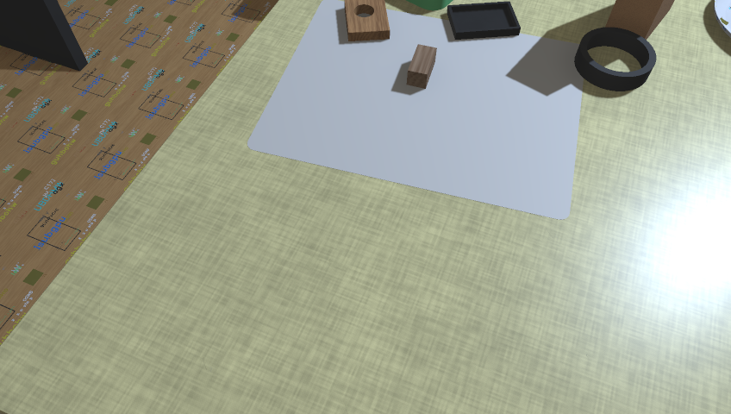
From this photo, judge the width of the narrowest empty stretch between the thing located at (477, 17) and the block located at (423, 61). Approx. 53 mm.
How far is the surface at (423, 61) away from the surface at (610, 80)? Approx. 229 mm.
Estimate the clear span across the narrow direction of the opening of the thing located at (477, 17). Approx. 50 mm.
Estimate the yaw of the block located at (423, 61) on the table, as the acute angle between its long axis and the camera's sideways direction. Approx. 73°.
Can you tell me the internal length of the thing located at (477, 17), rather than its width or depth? Approx. 79 mm.
